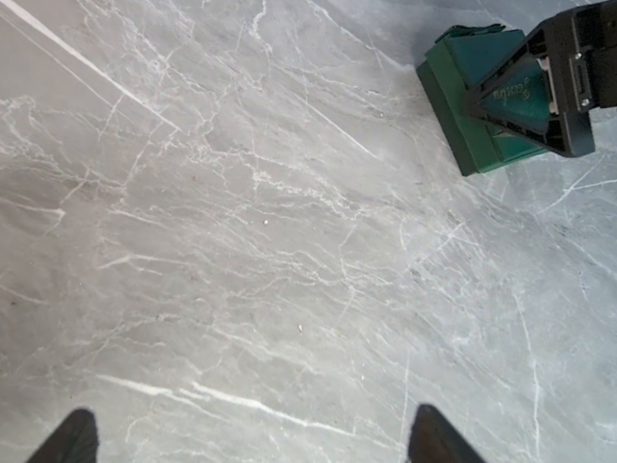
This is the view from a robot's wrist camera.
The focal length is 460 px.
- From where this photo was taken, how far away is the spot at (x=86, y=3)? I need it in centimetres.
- around 22.1cm
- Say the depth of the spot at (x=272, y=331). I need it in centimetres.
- around 23.1cm
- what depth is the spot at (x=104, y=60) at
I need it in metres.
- around 0.219m
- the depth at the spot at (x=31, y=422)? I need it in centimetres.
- around 17.3cm
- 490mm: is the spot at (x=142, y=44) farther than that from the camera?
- no
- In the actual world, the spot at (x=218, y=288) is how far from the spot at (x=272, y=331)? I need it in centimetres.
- around 3.3cm
